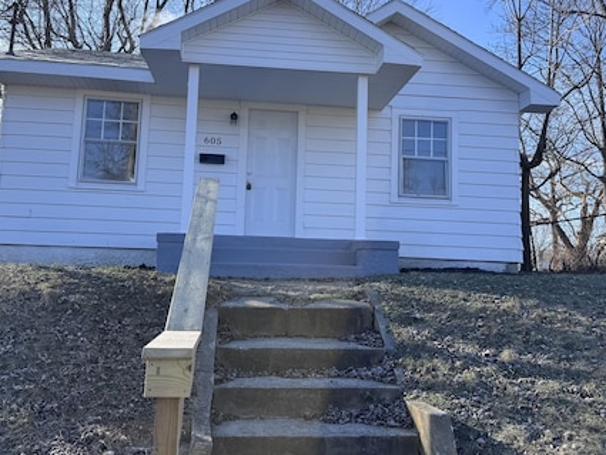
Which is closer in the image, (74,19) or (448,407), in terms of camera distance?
(448,407)

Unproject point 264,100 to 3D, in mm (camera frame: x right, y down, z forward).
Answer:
(-598, -1972, 9899)

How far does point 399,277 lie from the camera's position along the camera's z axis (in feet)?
24.6

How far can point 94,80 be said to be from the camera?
933 cm

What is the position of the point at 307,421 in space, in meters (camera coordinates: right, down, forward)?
(0.03, 1.22, 4.13)

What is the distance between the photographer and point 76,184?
9586 mm

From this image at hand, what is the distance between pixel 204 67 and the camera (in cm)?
856

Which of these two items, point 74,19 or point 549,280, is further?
point 74,19

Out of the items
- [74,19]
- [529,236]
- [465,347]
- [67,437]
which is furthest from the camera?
[74,19]

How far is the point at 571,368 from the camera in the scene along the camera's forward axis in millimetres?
4779

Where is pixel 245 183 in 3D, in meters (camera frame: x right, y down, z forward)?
(-0.88, -0.69, 9.91)

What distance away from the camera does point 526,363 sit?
15.9 ft

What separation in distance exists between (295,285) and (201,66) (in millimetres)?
3439

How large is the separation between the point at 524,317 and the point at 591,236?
15371 millimetres

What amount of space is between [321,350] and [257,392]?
72 cm

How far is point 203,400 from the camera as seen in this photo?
4040mm

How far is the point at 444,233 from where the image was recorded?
10164 mm

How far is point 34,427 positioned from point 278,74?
19.6 ft

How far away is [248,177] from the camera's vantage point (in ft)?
32.7

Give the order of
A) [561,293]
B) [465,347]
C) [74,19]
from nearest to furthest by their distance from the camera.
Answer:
[465,347] → [561,293] → [74,19]

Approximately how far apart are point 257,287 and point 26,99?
5.34m

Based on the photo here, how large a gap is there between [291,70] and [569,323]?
4804 millimetres

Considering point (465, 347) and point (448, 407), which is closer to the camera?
point (448, 407)
